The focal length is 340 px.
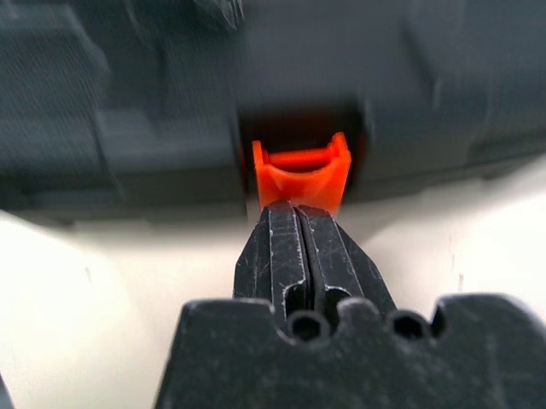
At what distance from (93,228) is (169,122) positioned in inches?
2.90

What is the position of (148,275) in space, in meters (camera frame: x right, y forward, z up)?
(-0.049, 0.135, -0.029)

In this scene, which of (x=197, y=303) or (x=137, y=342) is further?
(x=137, y=342)

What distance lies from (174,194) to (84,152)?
0.097ft

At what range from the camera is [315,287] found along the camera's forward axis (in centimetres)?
6.6

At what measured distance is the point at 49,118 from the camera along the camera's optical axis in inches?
3.65

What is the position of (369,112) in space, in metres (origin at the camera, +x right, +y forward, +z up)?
(0.028, 0.098, 0.026)

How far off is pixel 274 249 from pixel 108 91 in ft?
0.220

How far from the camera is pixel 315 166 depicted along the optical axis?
0.104m

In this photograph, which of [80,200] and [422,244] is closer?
[80,200]

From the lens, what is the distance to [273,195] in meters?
0.106

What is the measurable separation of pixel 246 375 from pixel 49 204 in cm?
10.1

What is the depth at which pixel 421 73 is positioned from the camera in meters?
0.099

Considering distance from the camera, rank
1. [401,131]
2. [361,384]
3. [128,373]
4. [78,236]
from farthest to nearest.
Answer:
1. [78,236]
2. [128,373]
3. [401,131]
4. [361,384]

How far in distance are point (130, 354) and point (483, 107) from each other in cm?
14.3

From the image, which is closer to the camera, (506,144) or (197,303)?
(197,303)

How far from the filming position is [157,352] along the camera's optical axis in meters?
0.124

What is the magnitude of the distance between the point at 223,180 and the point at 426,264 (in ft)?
0.283

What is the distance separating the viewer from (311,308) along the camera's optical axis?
0.069m

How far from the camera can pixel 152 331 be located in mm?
127

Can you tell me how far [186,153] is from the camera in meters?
0.096

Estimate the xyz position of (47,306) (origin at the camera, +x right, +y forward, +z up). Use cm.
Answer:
(-8.8, 13.1, -4.1)

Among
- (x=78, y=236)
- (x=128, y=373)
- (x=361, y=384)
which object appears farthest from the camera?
(x=78, y=236)
